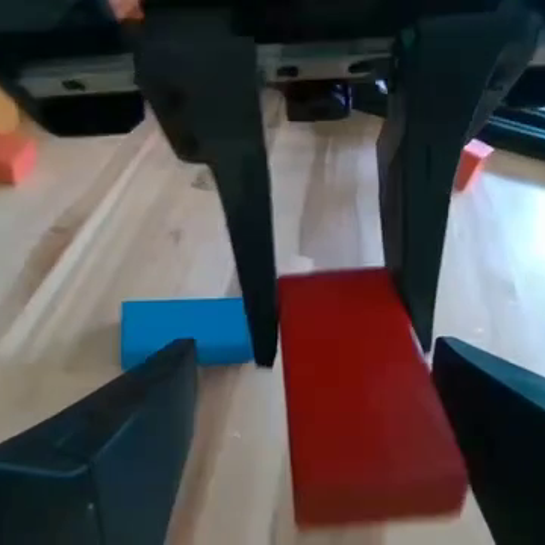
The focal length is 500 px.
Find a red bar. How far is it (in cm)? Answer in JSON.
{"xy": [376, 456], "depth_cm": 8.4}
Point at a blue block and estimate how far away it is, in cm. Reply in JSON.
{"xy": [208, 320], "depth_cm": 22.8}
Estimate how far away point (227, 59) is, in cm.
10.8
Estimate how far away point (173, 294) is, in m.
0.255
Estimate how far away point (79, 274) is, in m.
0.251
